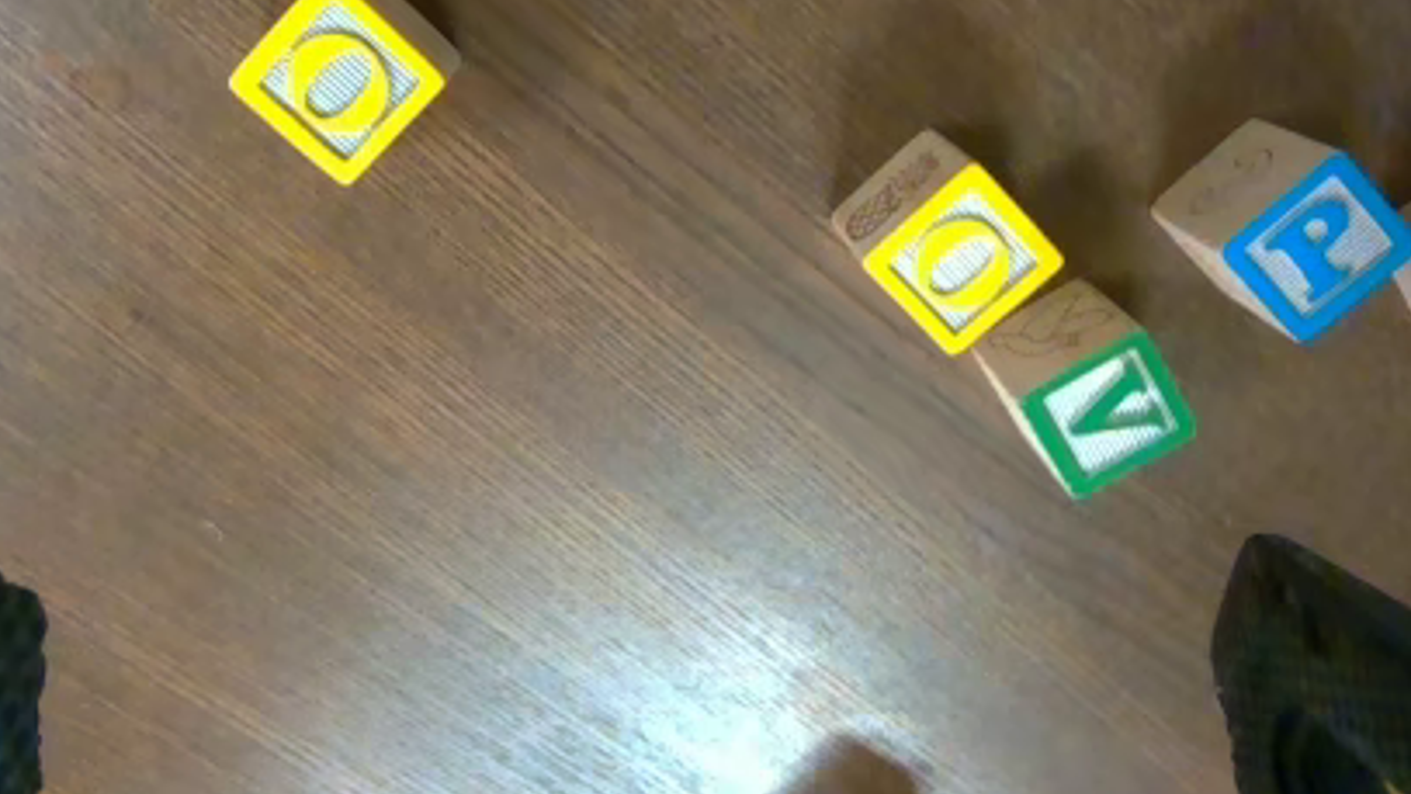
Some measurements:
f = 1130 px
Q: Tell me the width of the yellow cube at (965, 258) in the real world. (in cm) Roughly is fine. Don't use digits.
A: four centimetres
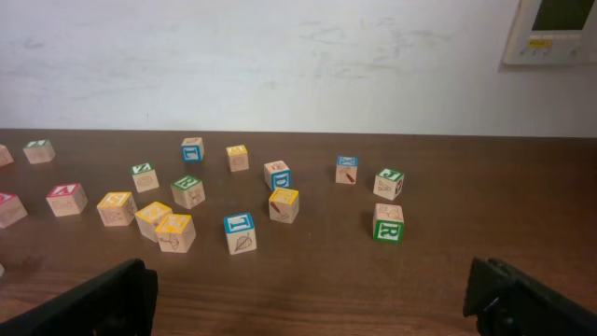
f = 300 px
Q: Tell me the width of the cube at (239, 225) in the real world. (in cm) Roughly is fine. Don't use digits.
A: three centimetres
